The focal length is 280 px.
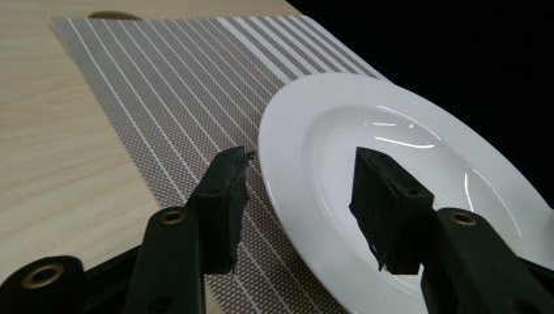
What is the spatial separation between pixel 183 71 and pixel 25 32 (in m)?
0.114

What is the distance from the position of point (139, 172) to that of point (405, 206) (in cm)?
14.4

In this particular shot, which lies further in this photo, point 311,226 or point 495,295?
point 311,226

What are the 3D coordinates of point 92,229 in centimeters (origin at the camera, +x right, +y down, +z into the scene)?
(-8.9, 3.5, 13.5)

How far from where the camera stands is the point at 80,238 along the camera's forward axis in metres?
0.131

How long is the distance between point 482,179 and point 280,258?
17.3 cm

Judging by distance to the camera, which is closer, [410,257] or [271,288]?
[410,257]

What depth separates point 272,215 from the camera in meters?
0.169

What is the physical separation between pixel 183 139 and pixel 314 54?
0.206 meters

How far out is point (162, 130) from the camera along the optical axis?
0.186 m

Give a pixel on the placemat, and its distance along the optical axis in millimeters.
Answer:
[170,92], 212 millimeters

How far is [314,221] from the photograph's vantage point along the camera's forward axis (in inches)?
5.36

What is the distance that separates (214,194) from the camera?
0.075m

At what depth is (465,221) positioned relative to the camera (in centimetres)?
6.8

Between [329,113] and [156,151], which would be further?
[329,113]

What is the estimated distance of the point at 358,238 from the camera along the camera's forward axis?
171mm

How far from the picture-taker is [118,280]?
0.064 m

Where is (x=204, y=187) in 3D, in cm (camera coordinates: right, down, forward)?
(-1.9, 0.9, 7.7)
